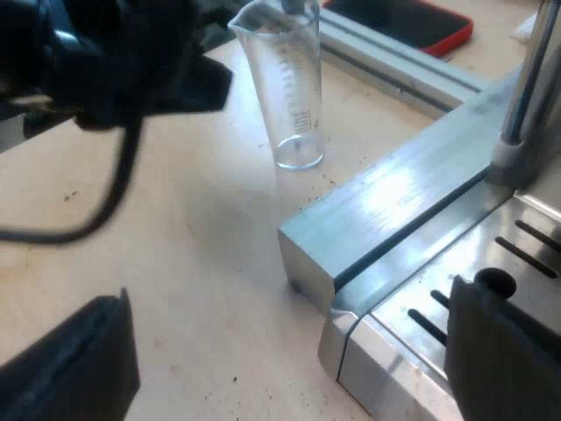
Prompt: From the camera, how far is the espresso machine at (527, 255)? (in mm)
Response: 261 millimeters

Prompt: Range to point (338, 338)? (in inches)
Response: 10.1 inches

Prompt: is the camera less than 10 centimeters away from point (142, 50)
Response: no

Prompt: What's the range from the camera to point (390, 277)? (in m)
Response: 0.266 meters

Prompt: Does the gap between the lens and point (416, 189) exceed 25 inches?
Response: no

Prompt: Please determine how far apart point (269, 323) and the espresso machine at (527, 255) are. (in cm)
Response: 14.7 centimeters

